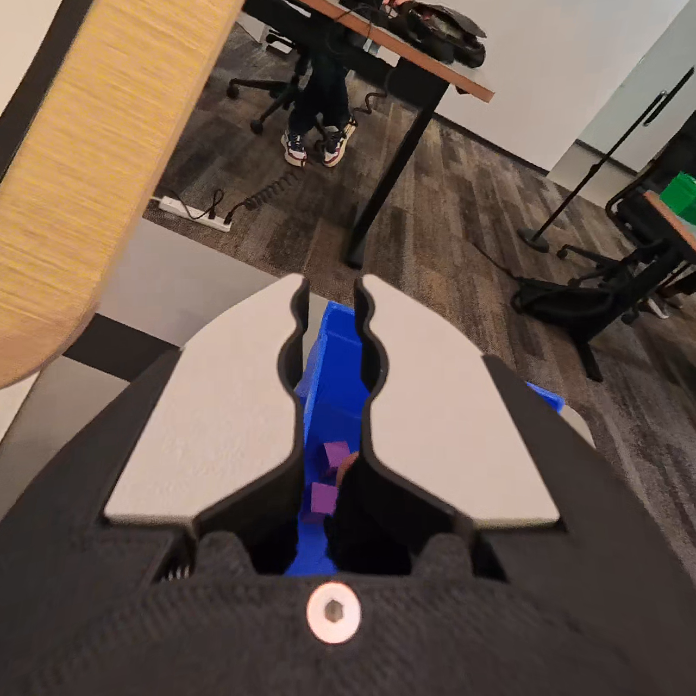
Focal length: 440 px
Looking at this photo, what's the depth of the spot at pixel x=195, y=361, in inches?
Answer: 3.6 inches
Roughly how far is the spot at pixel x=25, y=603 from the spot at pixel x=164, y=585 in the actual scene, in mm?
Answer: 18 millimeters
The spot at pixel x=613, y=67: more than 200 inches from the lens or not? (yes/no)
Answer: no
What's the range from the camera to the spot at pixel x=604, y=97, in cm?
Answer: 374.8 centimeters
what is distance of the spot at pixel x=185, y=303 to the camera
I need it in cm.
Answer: 39.3 centimeters
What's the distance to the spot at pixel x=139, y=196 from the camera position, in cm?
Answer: 13.2 centimeters
